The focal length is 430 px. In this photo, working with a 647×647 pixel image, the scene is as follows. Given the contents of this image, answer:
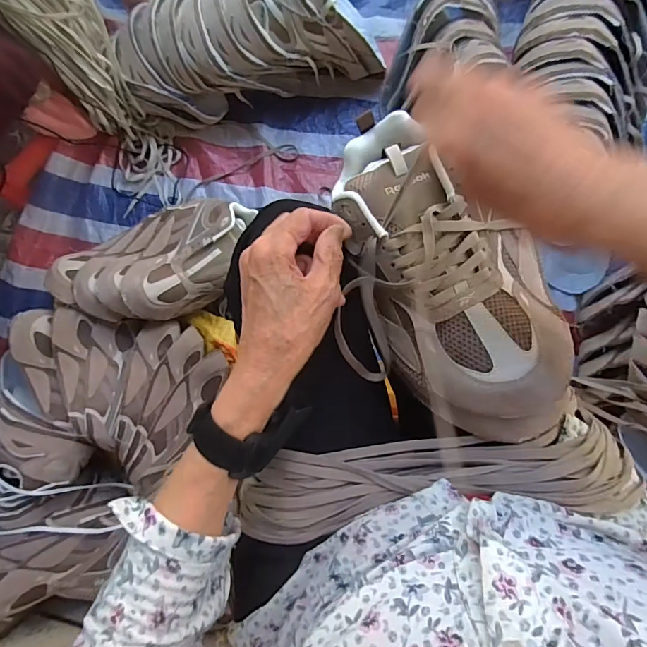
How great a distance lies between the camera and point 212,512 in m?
0.288

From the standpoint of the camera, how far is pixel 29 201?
2.896ft

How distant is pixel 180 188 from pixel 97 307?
0.306 meters

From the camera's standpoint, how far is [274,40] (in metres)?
0.711

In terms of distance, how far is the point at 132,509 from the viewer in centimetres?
29.2

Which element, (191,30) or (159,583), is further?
(191,30)

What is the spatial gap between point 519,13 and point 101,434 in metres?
1.048

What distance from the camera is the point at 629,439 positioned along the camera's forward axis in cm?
63.3

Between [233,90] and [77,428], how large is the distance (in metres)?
0.661

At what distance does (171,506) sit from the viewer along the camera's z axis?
0.283 meters

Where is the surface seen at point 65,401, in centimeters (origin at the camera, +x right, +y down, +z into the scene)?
(-41.5, 12.5, 69.8)

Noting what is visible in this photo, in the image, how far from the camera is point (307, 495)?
0.361 metres

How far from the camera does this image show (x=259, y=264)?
286mm

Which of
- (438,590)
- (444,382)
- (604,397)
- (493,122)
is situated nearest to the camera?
(493,122)

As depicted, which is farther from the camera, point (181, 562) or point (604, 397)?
point (604, 397)

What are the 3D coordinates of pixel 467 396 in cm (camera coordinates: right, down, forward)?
(10.8, 5.4, 33.2)

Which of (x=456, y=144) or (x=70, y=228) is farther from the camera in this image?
(x=70, y=228)

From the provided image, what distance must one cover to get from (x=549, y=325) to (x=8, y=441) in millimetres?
743

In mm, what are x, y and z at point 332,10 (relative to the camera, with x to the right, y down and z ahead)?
(14, -505, 672)

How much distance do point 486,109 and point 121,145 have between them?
854 millimetres

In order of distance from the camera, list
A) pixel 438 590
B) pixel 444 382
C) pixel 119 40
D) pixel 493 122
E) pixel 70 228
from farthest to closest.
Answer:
pixel 70 228 → pixel 119 40 → pixel 444 382 → pixel 438 590 → pixel 493 122

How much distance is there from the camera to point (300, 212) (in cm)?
30.9

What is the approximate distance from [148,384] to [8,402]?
215 millimetres
